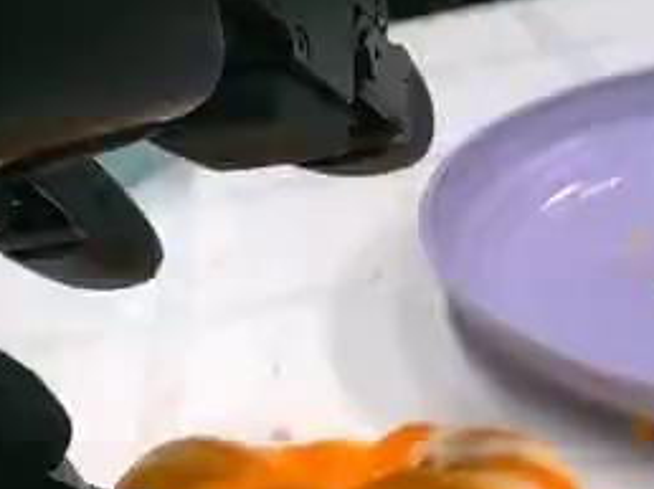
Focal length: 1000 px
estimated 3D distance, the spot at (444, 112) to the spot at (508, 72): 5.3cm
estimated 3D distance, the spot at (640, 110) to the spot at (444, 371): 14.2cm
estimated 3D distance, the spot at (634, 77) to the spot at (647, 97): 0.9cm
the spot at (640, 110) camera distance: 37.3cm
sensor-to-spot at (444, 112) distance: 46.2cm
the spot at (571, 307) z-depth: 30.0cm
the spot at (444, 371)-the spot at (634, 77) closer to camera: The spot at (444, 371)
